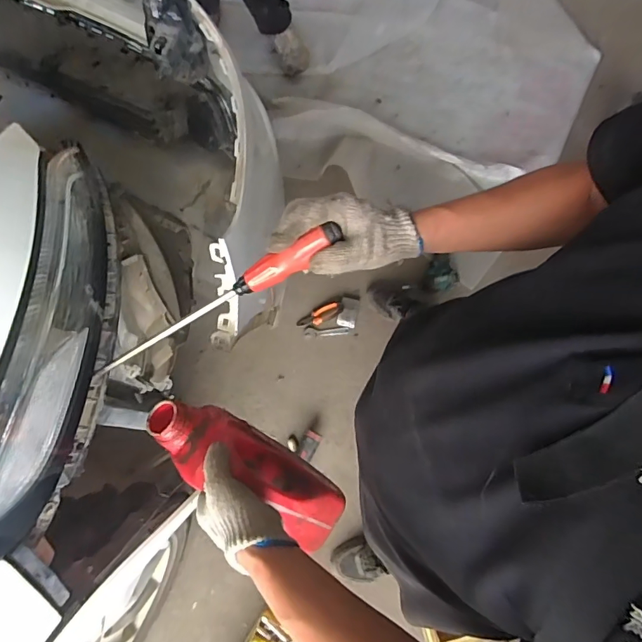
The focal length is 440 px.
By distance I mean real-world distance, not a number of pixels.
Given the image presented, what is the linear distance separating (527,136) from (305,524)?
61.69 inches

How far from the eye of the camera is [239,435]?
22.44 inches

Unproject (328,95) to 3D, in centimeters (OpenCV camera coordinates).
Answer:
(2.6, -80.4, 156.8)

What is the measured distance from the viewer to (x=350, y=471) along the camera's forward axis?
50.82 inches

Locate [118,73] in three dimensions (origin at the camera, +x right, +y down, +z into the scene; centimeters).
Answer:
(-54.1, -65.9, 117.3)

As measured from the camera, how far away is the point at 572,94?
1.618 metres

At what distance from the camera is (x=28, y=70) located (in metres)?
1.270

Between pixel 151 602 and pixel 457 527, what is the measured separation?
1128 millimetres

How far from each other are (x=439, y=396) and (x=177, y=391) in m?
1.145

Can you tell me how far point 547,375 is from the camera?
0.271 metres

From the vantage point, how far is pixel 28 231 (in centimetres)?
51.9

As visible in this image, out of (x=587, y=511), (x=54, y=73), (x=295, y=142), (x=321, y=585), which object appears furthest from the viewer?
(x=295, y=142)

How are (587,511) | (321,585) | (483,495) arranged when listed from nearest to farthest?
(587,511) → (483,495) → (321,585)

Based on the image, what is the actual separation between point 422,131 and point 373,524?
1.453 m

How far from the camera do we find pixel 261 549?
410mm

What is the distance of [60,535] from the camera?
650 mm

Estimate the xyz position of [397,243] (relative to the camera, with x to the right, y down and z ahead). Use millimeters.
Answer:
(79, -80, 455)

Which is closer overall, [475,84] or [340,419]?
[340,419]

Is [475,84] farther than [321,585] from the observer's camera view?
Yes

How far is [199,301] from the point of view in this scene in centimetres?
130.3

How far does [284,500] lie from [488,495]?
323 mm

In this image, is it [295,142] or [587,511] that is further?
[295,142]

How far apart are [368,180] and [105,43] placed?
87.2cm
